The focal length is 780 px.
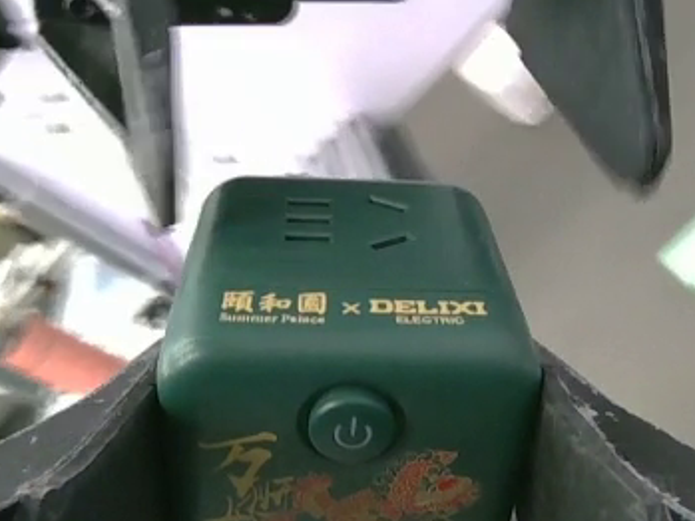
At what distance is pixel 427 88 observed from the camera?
78.6 centimetres

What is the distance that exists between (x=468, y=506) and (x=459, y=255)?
40mm

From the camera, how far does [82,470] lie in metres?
0.09

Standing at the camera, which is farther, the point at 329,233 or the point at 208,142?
the point at 208,142

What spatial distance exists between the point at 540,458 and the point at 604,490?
0.096 ft

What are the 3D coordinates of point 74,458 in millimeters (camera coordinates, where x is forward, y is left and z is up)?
(89, 31, -22)

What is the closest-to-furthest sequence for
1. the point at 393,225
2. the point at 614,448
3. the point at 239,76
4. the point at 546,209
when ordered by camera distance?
the point at 614,448
the point at 393,225
the point at 546,209
the point at 239,76

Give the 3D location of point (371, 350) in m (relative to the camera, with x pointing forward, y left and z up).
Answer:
(0.110, -0.003, -0.013)

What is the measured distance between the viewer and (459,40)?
832 millimetres

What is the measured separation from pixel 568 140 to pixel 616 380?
211 millimetres

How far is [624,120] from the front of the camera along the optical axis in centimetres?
15.2

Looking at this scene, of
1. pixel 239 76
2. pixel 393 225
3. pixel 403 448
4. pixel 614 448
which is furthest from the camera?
pixel 239 76

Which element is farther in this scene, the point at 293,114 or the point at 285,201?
the point at 293,114

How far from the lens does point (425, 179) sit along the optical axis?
0.71 m

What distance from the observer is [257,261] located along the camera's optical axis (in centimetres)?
12.4

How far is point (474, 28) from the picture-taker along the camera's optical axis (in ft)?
2.71

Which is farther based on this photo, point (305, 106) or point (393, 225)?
point (305, 106)

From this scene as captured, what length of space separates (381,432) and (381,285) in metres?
0.02

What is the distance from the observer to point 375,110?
87.0 cm

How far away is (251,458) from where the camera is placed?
0.11 metres

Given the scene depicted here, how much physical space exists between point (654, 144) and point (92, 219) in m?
0.80

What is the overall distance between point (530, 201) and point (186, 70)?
40.5 cm

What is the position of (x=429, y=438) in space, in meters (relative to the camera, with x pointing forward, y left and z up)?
(0.115, -0.012, -0.026)
